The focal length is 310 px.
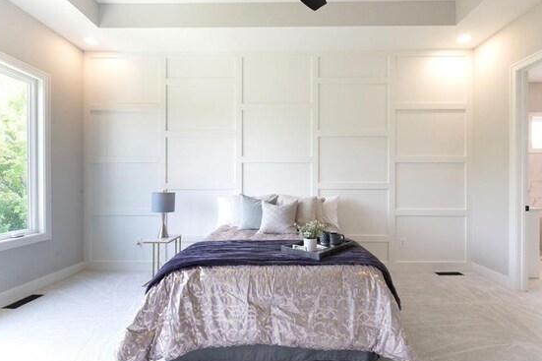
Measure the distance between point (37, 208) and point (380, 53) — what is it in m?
4.62

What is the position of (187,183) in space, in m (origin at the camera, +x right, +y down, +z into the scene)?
(-1.12, 0.04, 4.16)

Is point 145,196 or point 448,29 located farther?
point 145,196

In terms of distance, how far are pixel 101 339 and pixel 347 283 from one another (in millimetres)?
1903

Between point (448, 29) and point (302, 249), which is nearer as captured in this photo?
point (302, 249)

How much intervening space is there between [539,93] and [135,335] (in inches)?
270

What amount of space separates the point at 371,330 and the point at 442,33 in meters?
3.47

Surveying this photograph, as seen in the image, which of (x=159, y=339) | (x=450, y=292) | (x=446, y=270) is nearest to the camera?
(x=159, y=339)

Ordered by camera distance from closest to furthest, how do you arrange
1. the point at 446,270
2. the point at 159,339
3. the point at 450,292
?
the point at 159,339 < the point at 450,292 < the point at 446,270

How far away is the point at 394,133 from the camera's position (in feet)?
13.4

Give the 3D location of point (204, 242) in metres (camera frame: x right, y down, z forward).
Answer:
(-0.60, 0.55, 2.77)

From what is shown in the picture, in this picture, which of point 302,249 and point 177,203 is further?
point 177,203

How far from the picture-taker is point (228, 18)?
137 inches

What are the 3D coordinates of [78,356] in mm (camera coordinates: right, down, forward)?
(-1335, 1219, 2169)

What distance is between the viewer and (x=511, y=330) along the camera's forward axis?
248 cm

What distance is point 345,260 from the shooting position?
85.0 inches

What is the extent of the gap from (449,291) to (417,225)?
98 centimetres

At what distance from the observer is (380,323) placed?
198 centimetres

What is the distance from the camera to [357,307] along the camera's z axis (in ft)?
6.61

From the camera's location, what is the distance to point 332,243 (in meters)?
2.42

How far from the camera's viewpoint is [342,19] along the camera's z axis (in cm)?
345

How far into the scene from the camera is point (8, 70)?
3.18 metres

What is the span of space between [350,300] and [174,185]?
2.90 m
